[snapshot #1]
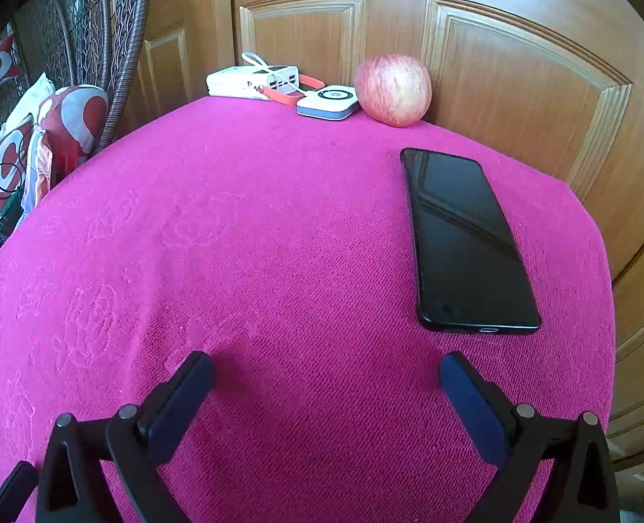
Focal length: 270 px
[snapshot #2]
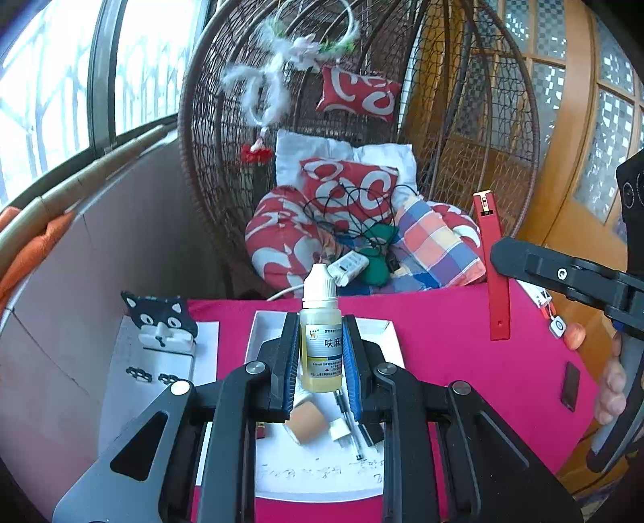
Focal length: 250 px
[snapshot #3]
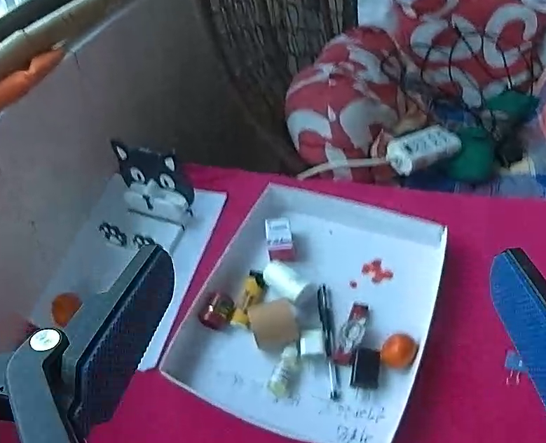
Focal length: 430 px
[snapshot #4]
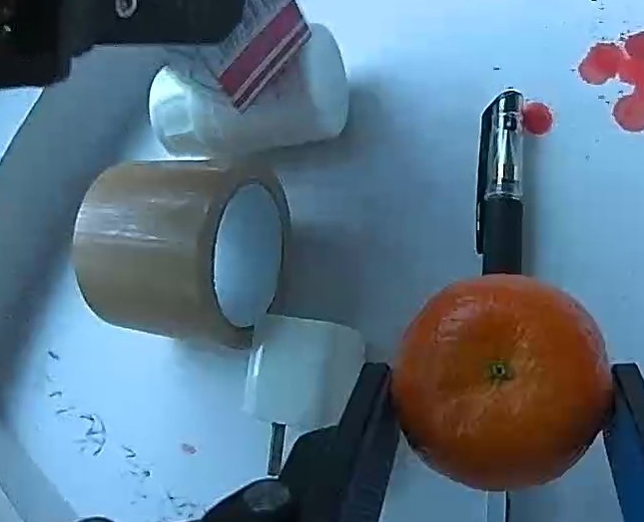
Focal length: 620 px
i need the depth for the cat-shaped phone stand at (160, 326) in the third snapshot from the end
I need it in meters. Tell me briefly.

0.317 m, roughly.

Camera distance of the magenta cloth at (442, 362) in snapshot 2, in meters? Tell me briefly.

About 0.417 m from the camera.

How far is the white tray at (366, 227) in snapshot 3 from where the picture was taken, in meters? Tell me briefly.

Around 0.569 m.

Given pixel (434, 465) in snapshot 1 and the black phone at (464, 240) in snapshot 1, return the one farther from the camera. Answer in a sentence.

The black phone at (464, 240) in snapshot 1 sits farther back.

